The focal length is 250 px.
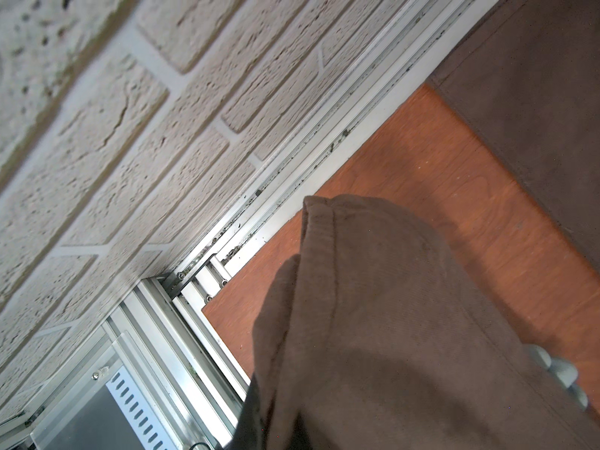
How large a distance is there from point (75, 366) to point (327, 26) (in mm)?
488

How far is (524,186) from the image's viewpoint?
265 mm

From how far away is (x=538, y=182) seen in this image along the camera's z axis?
266 millimetres

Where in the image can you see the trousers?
[383,331]

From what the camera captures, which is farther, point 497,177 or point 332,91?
point 332,91

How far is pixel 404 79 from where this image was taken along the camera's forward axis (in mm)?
312

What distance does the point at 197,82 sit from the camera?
0.16 meters

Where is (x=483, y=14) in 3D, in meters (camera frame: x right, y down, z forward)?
(0.194, -0.212, 0.303)

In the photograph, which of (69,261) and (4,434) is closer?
(69,261)

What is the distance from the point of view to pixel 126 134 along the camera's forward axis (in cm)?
14.5

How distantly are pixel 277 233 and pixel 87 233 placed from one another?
7.10 inches

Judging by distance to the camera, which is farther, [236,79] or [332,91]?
[332,91]

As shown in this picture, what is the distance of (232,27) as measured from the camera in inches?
5.97

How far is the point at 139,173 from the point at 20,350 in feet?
0.73

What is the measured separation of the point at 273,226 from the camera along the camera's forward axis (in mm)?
313

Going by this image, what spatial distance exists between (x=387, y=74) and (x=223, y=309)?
329mm

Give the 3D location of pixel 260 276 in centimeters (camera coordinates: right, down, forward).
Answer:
(-4.8, 5.7, 29.2)

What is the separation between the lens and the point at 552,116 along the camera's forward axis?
26.8cm
